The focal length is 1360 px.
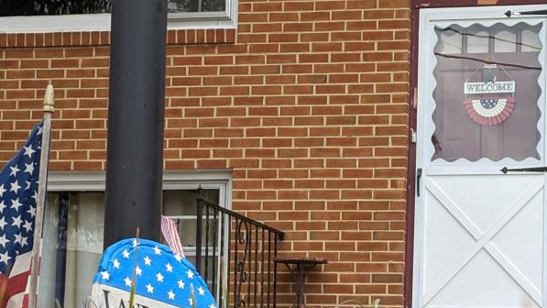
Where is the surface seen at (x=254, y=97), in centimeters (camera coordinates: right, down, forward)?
(-13, -38, 911)

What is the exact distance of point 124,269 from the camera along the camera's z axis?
4504mm

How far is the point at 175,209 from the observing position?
921cm

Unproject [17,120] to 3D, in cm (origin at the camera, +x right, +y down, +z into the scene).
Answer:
(-177, -23, 949)

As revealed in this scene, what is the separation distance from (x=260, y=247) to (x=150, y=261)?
4.28 metres

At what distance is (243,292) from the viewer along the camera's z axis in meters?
8.88

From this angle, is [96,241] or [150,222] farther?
[96,241]

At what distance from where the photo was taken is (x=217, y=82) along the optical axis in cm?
919

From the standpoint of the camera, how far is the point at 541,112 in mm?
8767

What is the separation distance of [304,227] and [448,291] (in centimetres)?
102

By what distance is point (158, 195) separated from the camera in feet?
16.0

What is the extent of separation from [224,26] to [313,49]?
2.13ft

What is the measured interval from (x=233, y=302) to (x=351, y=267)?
838mm

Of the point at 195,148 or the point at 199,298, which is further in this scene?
the point at 195,148

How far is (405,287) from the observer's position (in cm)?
878

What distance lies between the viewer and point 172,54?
927cm

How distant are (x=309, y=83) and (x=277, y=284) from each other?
1.34 metres

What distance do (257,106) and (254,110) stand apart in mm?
35

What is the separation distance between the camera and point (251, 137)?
906 centimetres

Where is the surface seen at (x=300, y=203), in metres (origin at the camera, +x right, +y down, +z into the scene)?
(0.17, 0.32, 8.91)
